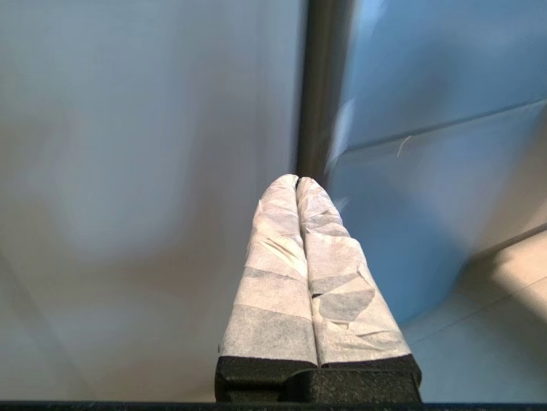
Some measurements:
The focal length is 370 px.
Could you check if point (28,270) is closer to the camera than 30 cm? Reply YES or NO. NO
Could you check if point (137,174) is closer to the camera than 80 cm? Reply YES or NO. YES
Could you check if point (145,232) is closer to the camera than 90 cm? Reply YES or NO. YES
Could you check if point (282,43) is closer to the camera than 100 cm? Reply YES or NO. YES
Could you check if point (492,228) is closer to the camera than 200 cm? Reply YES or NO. YES
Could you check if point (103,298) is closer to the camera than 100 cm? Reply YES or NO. YES
